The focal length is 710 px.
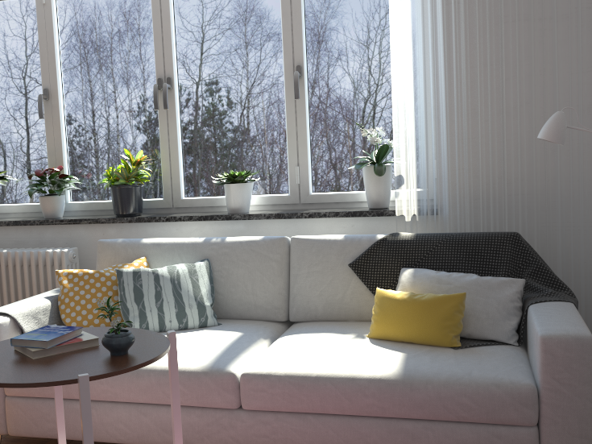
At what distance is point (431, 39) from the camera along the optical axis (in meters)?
3.42

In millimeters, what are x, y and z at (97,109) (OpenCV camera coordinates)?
(-1192, -671, 4222)

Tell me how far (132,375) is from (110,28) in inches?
89.3

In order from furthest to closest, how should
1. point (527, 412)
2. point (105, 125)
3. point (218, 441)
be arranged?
point (105, 125)
point (218, 441)
point (527, 412)

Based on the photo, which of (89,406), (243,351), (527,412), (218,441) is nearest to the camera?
(89,406)

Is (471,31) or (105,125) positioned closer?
(471,31)

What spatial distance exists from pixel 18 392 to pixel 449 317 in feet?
5.84

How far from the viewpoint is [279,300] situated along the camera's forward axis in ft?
11.1

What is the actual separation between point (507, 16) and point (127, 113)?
2152mm

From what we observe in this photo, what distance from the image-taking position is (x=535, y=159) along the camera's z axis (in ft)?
11.0

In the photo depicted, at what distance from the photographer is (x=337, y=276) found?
3.29 meters

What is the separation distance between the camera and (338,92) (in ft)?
12.7

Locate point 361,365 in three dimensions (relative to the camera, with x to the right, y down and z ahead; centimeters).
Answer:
(24, 52, 262)

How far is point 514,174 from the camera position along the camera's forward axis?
3.37 metres

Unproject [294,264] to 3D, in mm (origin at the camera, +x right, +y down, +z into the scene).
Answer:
(-9, 202, 3383)

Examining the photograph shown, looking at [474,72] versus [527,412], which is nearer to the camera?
[527,412]

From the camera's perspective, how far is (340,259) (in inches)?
130

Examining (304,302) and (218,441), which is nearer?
(218,441)

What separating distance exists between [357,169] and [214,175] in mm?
821

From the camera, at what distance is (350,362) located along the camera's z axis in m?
2.66

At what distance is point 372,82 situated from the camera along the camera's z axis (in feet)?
12.5

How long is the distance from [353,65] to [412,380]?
1.92 metres

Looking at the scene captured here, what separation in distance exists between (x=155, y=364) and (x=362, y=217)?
4.49 feet
